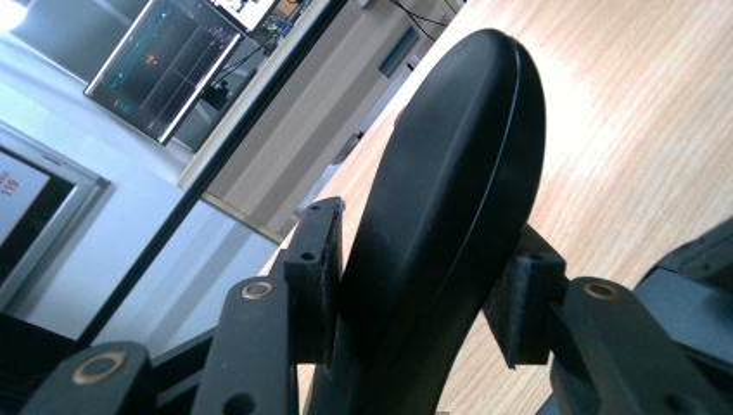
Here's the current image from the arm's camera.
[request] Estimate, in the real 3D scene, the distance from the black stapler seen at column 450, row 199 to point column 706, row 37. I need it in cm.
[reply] 24.8 cm.
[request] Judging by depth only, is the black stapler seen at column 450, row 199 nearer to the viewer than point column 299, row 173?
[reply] Yes.
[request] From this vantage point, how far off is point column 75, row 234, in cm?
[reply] 126.8 cm.
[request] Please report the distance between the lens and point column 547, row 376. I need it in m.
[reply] 0.176 m.
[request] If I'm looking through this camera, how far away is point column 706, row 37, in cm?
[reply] 21.2 cm.
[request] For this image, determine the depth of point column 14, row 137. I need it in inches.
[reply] 45.1 in.
